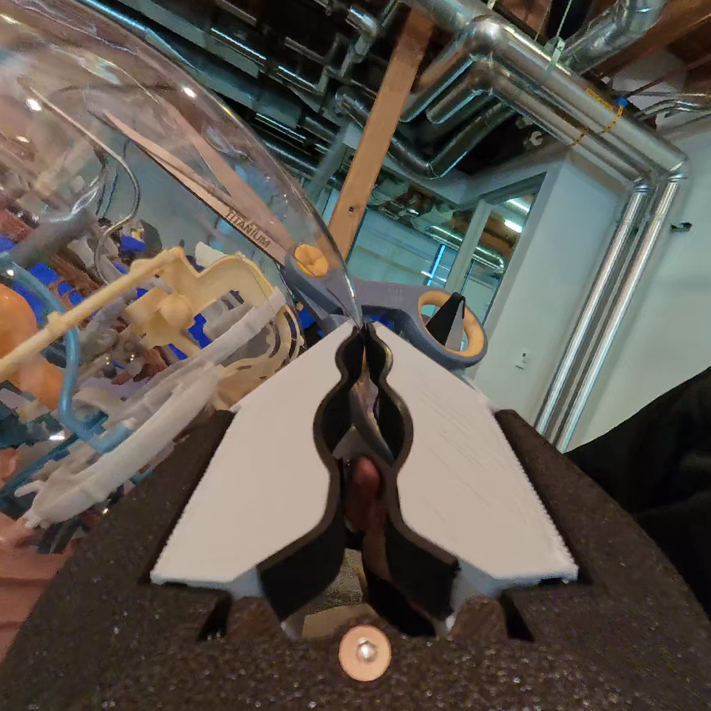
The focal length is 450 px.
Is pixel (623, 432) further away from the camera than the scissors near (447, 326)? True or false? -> true
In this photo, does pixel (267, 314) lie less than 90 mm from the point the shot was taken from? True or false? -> false
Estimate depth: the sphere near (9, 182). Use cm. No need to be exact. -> 12 cm
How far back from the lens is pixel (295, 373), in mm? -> 109 mm
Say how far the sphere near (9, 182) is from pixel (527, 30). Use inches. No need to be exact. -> 146 in
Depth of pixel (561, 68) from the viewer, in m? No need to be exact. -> 2.41 m
